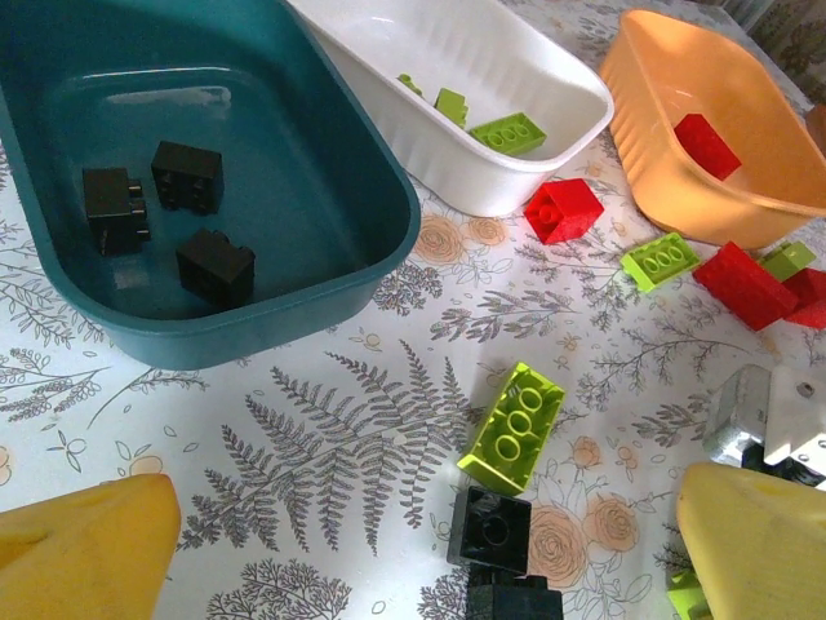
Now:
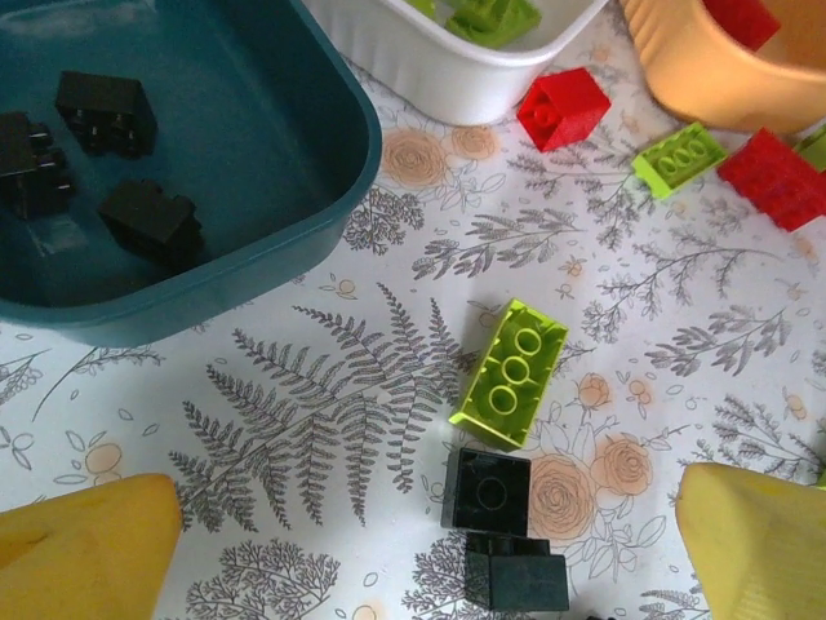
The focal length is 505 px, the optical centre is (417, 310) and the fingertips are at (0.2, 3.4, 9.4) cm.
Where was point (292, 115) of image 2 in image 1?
[338, 193]
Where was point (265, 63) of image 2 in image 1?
[319, 149]
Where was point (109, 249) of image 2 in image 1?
[171, 288]
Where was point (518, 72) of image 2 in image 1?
[528, 176]
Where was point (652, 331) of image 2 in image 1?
[638, 404]
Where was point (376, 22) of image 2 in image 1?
[414, 127]
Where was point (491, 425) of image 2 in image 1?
[497, 469]
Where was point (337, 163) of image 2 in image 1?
[377, 233]
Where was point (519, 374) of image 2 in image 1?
[522, 427]
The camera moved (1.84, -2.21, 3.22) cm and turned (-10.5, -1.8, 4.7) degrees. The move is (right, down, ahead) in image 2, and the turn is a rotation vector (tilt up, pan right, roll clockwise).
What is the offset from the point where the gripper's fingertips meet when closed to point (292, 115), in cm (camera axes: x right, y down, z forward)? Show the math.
Match in image 1: (338, 193)
Lens distortion: small
With the camera's turn undone = (338, 193) rotated by (10.5, 1.8, -4.7) degrees = (336, 98)
Shift in x = 336 - 292 = 44 px
Pixels from centre = 336 - 417 = -81 px
Depth = (focal length × move right - pixels from centre × move ahead) / shift = (505 × 1.84 - (-81) × 3.22) / 44 = (929.2 - (-260.82)) / 44 = 1190.02 / 44 = 27.0 cm
Right of the camera = (x - centre x) × depth / focal length = (292 - 417) × 27.0 / 505 = -6.7 cm
Down from the camera = (y - centre y) × depth / focal length = (115 - 310) × 27.0 / 505 = -10.4 cm
From the fingertips = (right, down, depth) - fingertips = (-6.7, -10.4, 27.0) - (0.2, 3.4, 9.4) = (-6.9, -13.8, 17.6) cm
Between the fingers? no
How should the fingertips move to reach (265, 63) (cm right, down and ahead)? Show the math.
Match in image 1: (319, 149)
Lens distortion: small
With the camera's turn undone = (319, 149) rotated by (10.5, 1.8, -4.7) degrees = (311, 50)
Shift in x = 311 - 265 = 46 px
Pixels from centre = 311 - 417 = -106 px
Depth = (focal length × move right - pixels from centre × move ahead) / shift = (505 × 1.84 - (-106) × 3.22) / 46 = (929.2 - (-341.32)) / 46 = 1270.52 / 46 = 27.6 cm
Right of the camera = (x - centre x) × depth / focal length = (265 - 417) × 27.6 / 505 = -8.3 cm
Down from the camera = (y - centre y) × depth / focal length = (63 - 310) × 27.6 / 505 = -13.5 cm
From the fingertips = (right, down, depth) - fingertips = (-8.3, -13.5, 27.6) - (0.2, 3.4, 9.4) = (-8.5, -16.9, 18.2) cm
Between the fingers? no
